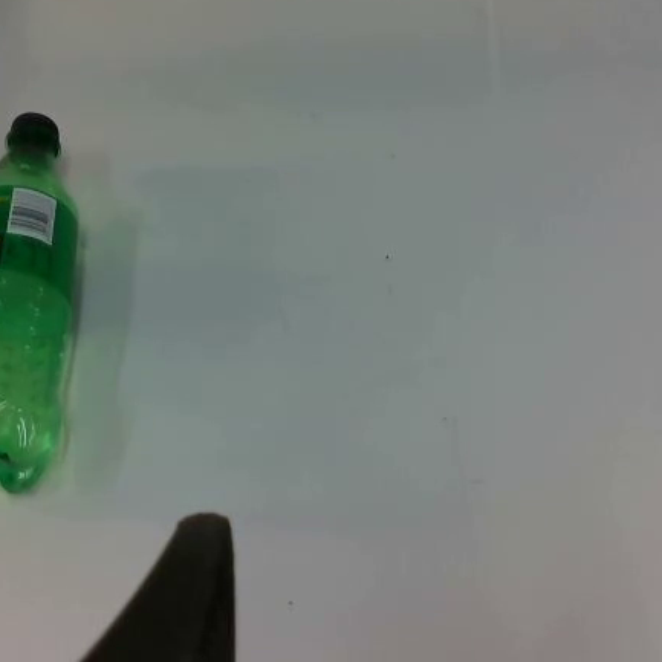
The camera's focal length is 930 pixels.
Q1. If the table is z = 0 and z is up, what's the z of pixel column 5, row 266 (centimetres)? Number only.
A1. 5.8

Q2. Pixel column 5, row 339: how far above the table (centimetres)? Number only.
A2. 5.1

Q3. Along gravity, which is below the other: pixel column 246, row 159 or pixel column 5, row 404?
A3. pixel column 246, row 159

